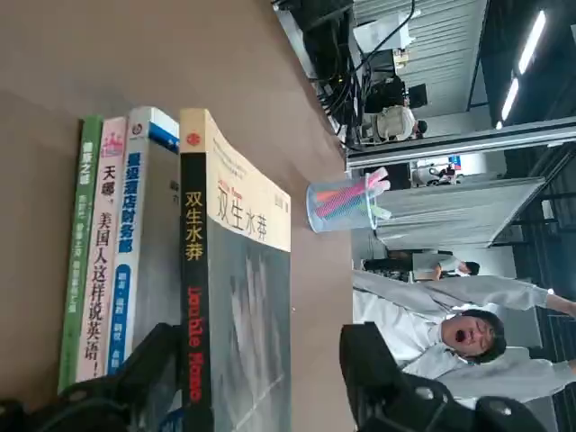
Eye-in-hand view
Distance of the spot at [451, 96] relative to the spot at [518, 196]? Use m. Answer in JSON.

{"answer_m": 2.28}

Is a person visible? Answer in JSON.

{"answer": true}

